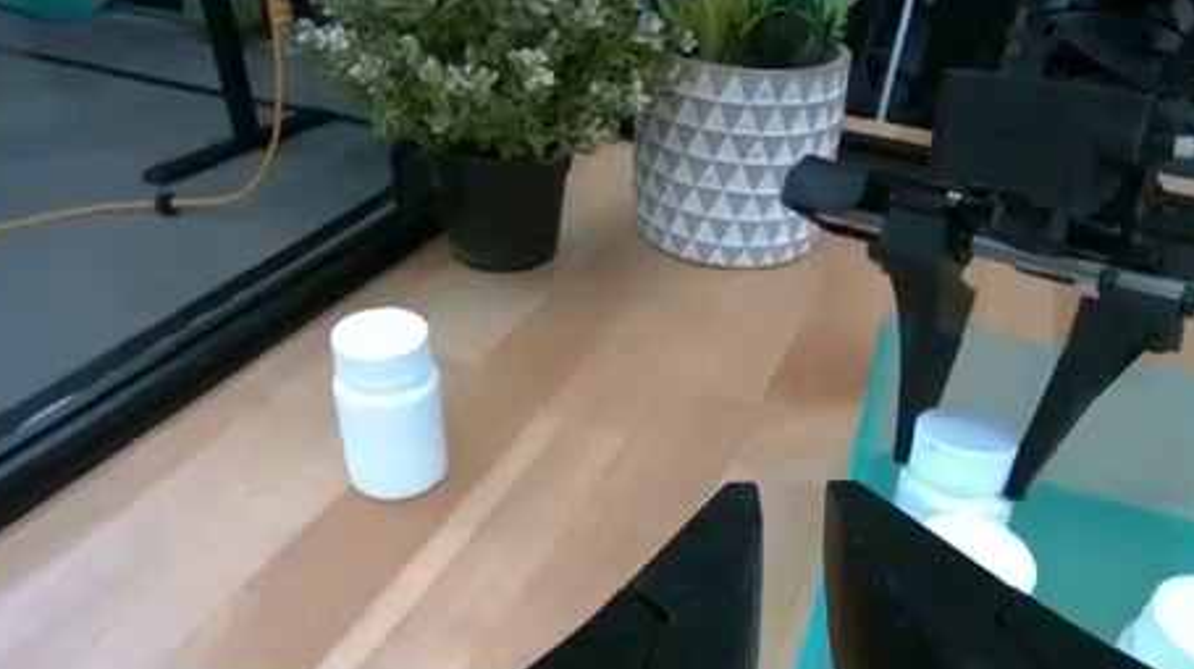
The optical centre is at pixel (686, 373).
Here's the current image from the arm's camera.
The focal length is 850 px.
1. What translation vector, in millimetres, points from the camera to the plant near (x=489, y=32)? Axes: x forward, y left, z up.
(410, 96, 165)
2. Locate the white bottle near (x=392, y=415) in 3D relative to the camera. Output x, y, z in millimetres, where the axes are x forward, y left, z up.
(332, 115, -17)
